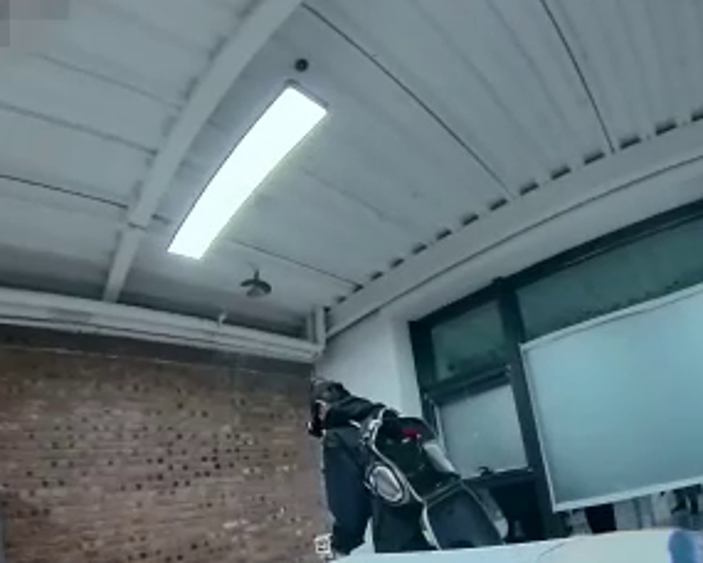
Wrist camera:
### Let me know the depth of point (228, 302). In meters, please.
3.57

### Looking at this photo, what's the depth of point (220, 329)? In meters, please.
3.18

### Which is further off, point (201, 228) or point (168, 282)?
point (168, 282)

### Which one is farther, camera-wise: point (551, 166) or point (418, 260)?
point (418, 260)

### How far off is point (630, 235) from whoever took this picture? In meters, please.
2.24

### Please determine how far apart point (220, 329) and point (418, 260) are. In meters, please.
1.65

